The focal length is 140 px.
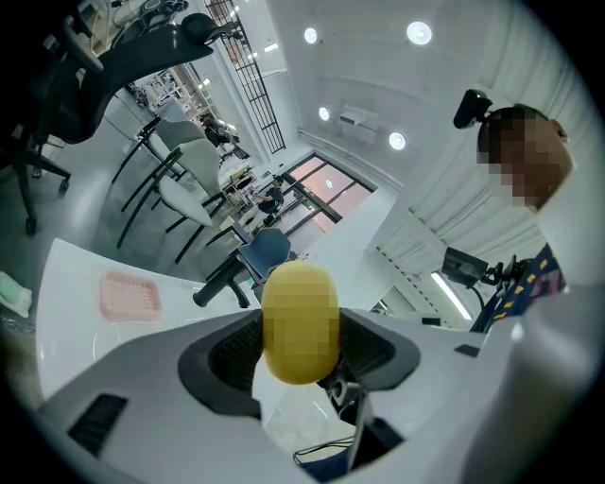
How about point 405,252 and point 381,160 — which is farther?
point 381,160

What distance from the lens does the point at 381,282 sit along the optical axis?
3.311 metres

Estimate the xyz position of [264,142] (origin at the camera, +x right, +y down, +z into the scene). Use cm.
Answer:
(-147.5, -396.5, 499.1)

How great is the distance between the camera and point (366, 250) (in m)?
3.606

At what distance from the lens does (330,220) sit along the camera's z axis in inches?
179.42

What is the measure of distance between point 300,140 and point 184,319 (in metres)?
7.374

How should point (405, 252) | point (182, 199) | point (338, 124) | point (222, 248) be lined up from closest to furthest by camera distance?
point (182, 199) < point (222, 248) < point (405, 252) < point (338, 124)

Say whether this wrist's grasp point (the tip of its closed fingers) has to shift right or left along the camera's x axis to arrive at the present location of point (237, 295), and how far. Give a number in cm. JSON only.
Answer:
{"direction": "left", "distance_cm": 16.4}

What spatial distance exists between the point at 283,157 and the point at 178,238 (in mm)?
5757

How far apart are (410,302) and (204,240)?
456.2cm

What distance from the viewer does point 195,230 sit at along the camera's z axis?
1481mm

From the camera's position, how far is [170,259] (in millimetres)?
840

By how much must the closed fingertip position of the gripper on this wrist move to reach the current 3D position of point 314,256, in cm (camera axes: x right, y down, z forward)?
(35.9, 39.4, 372.2)

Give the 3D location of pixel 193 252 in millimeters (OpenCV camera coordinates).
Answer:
(-1033, 122, 1178)

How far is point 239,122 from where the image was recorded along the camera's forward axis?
4102 millimetres

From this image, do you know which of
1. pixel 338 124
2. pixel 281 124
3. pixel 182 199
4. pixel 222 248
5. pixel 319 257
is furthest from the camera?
pixel 281 124

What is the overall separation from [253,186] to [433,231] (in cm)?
560.4

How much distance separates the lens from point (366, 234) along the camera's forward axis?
3.798 meters

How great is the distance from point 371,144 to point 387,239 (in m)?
3.582

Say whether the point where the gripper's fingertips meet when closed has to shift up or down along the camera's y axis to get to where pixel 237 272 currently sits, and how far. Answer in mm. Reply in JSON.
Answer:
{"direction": "down", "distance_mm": 29}

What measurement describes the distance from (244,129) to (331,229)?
4910 millimetres

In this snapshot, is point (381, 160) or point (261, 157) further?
point (261, 157)

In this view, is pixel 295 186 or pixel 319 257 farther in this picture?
pixel 295 186

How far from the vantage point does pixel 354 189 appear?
4845 millimetres

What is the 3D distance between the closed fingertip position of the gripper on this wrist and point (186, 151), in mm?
1141

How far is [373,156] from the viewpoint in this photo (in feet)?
14.407

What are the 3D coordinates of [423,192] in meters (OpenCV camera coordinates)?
(1.548, -0.608, 1.426)
